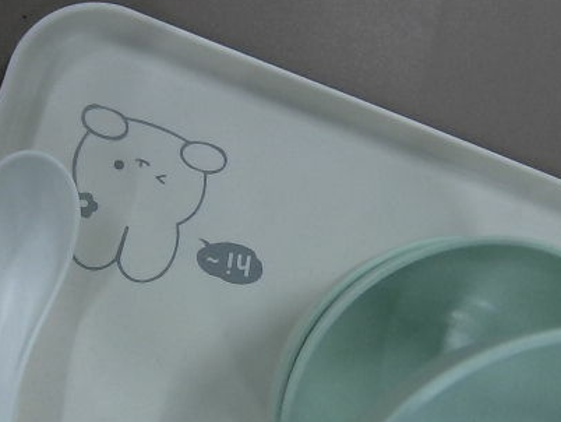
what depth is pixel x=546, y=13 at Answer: The camera is separated from pixel x=546, y=13 by 317 millimeters.
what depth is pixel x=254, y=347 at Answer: The camera is separated from pixel x=254, y=347 by 271 millimeters.
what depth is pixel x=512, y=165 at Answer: The camera is separated from pixel x=512, y=165 by 301 millimeters.
